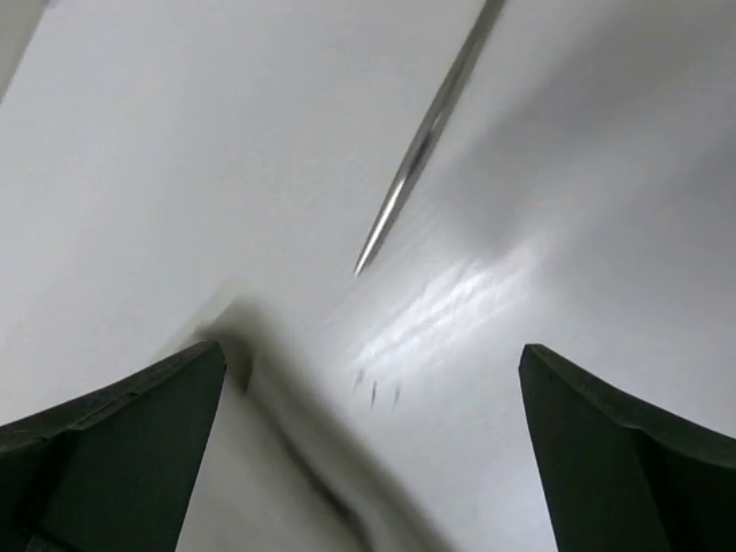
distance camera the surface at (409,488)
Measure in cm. 28 cm from the camera.
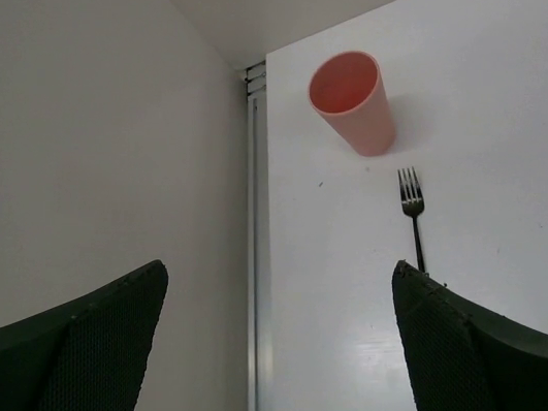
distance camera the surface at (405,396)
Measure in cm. 42 cm from the camera.
